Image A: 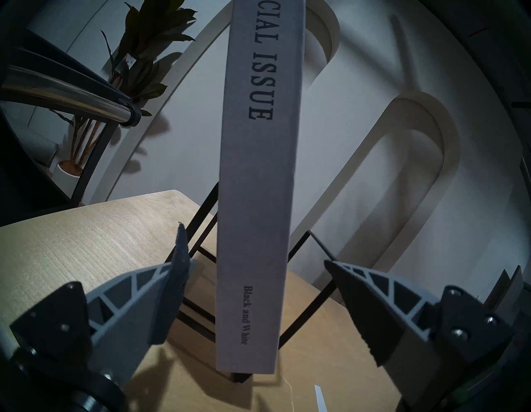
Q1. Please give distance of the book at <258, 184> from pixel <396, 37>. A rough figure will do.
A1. 1.9 m.

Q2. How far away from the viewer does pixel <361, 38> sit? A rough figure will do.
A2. 1.2 m.

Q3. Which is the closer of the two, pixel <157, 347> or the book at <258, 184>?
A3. The book at <258, 184>.

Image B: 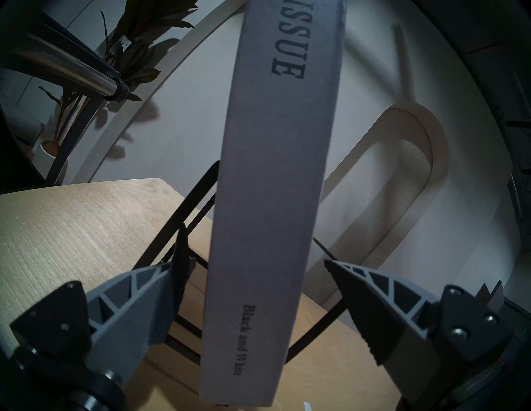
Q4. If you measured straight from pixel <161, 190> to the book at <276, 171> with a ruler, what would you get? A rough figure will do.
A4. 0.4 m.

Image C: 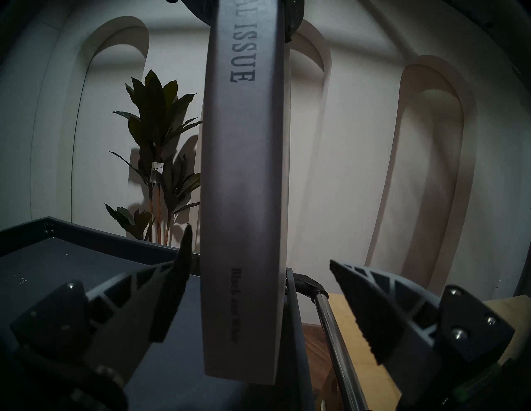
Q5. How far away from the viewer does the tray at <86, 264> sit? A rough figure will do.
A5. 0.4 m.

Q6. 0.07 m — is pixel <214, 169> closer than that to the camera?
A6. No.

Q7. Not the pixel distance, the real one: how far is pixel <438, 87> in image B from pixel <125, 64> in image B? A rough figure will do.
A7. 2.2 m.

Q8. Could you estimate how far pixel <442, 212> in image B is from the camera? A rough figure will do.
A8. 1.4 m.

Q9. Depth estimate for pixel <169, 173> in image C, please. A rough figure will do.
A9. 1.3 m.

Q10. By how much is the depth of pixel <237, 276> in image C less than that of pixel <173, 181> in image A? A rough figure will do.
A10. 1.4 m.

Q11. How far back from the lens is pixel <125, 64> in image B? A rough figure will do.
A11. 1.0 m.

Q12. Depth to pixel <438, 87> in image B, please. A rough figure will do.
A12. 1.3 m.

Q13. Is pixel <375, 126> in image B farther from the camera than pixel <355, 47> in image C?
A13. Yes.

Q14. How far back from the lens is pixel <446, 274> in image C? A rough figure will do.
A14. 1.4 m.

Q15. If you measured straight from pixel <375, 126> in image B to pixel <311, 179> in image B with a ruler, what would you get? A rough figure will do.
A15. 1.8 m.

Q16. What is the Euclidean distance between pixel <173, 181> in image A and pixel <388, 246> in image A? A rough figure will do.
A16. 1.8 m.

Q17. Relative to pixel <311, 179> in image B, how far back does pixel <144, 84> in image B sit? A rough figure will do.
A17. 1.1 m.

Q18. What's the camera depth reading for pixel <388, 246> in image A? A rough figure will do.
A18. 1.6 m.

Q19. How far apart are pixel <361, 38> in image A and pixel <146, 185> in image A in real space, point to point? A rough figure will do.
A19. 1.9 m.

